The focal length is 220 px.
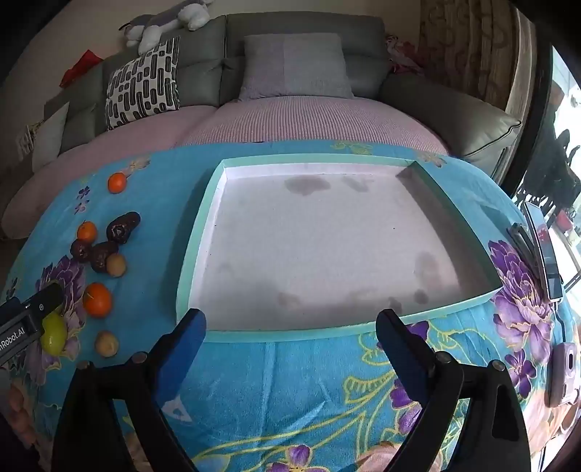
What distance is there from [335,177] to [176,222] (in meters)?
0.213

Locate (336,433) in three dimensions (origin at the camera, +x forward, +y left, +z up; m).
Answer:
(0.105, -0.030, -0.119)

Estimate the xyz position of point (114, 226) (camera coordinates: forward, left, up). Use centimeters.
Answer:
(20.0, 20.4, 2.7)

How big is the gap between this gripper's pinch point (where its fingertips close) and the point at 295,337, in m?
0.024

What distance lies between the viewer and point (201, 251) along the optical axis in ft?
0.631

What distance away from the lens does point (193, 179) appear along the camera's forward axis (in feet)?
0.968

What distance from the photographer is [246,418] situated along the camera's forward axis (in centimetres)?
11.3

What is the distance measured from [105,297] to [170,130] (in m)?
0.564

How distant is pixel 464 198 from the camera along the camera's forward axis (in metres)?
0.265

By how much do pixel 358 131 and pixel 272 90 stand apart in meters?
0.379

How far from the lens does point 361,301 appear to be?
0.557 ft

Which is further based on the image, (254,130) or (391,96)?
(391,96)

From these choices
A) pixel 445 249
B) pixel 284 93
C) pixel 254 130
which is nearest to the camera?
pixel 445 249

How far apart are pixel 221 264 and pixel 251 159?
5.98 inches

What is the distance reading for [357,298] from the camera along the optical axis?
0.565 ft

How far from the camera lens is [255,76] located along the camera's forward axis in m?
0.579

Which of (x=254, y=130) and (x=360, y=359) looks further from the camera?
(x=254, y=130)

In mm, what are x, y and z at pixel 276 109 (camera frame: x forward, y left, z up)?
(499, 34, 367)

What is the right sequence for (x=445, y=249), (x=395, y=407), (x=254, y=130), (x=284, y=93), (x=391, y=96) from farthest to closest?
(x=391, y=96)
(x=284, y=93)
(x=254, y=130)
(x=445, y=249)
(x=395, y=407)

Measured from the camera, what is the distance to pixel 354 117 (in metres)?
0.460

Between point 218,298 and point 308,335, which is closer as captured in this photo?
point 308,335

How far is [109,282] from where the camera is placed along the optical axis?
0.590 feet

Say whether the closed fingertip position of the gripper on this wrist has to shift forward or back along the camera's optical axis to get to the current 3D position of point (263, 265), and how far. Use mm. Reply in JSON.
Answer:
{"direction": "forward", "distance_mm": 65}

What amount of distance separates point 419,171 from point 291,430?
1.109 ft

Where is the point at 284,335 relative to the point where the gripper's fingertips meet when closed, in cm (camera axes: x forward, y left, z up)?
(0.8, 0.4, -1.9)

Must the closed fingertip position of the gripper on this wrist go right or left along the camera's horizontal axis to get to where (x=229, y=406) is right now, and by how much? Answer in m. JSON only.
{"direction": "left", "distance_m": 0.041}

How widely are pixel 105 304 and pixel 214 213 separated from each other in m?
0.153
